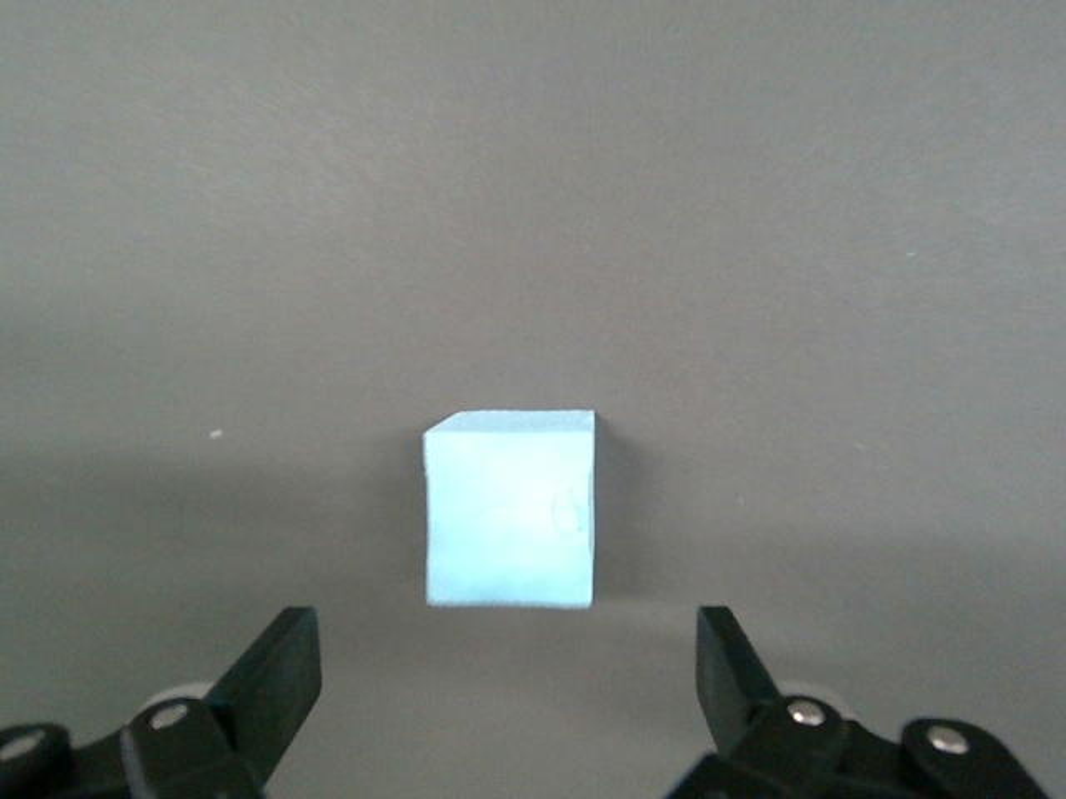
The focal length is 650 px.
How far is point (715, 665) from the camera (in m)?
0.131
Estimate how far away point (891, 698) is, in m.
0.275
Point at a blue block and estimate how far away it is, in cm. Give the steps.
Location: (510, 510)
Endpoints: (427, 509), (593, 509)
Span in pixels = 593 − 427 = 166 px
Real span ≈ 5.7 cm
Distance = focal length × real span / span in pixels = 650 × 5.7 / 166 = 22.3 cm
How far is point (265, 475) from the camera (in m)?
0.283
